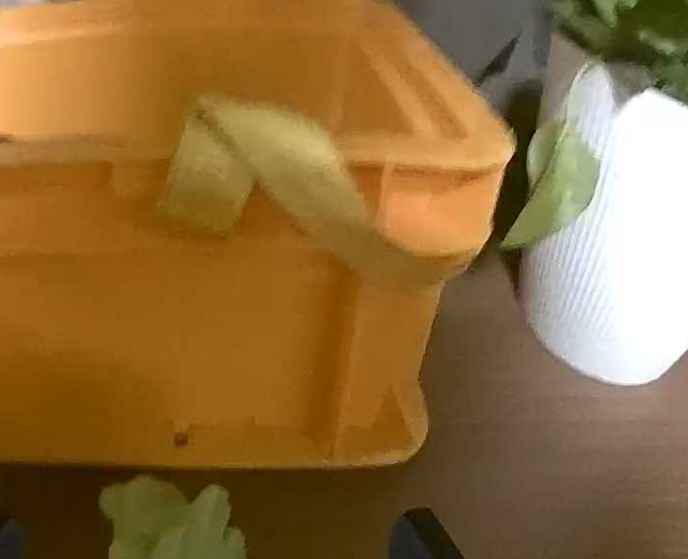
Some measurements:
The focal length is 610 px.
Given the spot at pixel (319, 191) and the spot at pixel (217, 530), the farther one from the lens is the spot at pixel (217, 530).
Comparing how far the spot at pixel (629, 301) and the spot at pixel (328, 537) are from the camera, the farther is the spot at pixel (629, 301).
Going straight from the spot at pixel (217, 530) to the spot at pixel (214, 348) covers 6.0 centimeters.
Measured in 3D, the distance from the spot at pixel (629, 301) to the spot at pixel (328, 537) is 17.1 centimeters.
